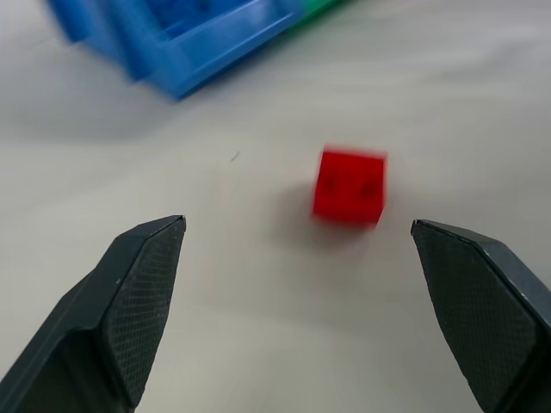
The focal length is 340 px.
Operator: What's the grasp width for the red block located at [349, 197]? In centimetres, please. Leave out the unit.
Robot: 3.1
Operator: Can you tell how far the red block located at [349, 197] is from the camera? In centimetres, please. Leave out the unit.
Robot: 15.5
